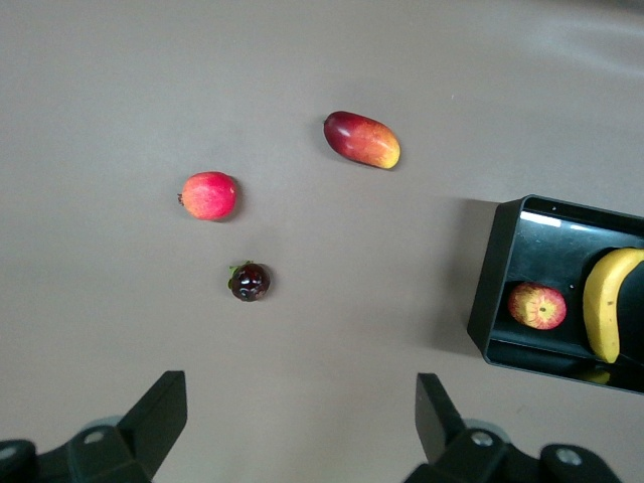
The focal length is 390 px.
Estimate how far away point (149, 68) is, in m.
0.61
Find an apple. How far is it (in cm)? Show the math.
Pixel: (535, 307)
Opposite edges: (531, 327), (543, 285)
Apparent size = √((543 − 531)² + (327 − 285)²) = 44 px
True size ≈ 6.5 cm
Distance from the camera = focal length × true size / apparent size = 390 × 6.5 / 44 = 57.6 cm
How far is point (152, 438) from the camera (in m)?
0.12
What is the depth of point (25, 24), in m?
0.61
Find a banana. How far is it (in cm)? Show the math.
Pixel: (604, 303)
Opposite edges: (593, 351), (620, 248)
Apparent size = √((620 − 593)² + (351 − 248)²) = 106 px
True size ≈ 16.8 cm
Distance from the camera = focal length × true size / apparent size = 390 × 16.8 / 106 = 61.8 cm
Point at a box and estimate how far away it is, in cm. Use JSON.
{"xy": [493, 273], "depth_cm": 58.3}
